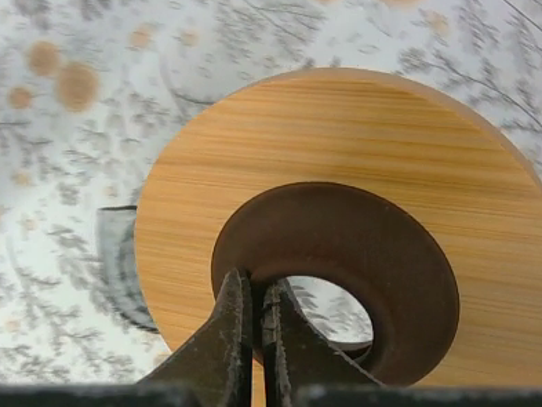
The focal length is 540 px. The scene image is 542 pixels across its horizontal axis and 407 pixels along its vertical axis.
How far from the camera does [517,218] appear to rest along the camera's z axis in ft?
0.404

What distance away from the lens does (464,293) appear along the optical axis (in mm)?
134

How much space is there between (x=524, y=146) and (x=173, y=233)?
0.921 ft

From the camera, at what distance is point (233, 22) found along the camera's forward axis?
15.92 inches

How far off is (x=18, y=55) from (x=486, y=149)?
1.432 ft

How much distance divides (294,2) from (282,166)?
0.953 ft

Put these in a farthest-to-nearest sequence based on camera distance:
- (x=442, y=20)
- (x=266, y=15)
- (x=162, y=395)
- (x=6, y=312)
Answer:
(x=6, y=312), (x=266, y=15), (x=442, y=20), (x=162, y=395)

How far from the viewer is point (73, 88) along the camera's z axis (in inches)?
17.29

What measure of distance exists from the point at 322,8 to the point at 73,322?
0.313m

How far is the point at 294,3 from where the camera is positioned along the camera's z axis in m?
0.393

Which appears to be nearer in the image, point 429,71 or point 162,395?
point 162,395

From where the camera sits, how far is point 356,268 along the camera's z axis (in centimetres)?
13.2

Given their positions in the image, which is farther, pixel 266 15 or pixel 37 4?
pixel 37 4

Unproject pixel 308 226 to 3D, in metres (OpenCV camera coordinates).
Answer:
(0.009, 0.006, 0.135)

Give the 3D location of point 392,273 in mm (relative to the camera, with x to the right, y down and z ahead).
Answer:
(29, 17, 131)

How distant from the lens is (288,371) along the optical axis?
0.264 ft

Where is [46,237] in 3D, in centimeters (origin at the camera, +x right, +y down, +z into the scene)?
(-18.7, 2.9, 44.6)

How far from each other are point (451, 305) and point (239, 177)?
6.3cm

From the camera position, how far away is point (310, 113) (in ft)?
0.420

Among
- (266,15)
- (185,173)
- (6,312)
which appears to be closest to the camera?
(185,173)

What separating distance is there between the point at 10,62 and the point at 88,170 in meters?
0.118

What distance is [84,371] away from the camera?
1.436 ft
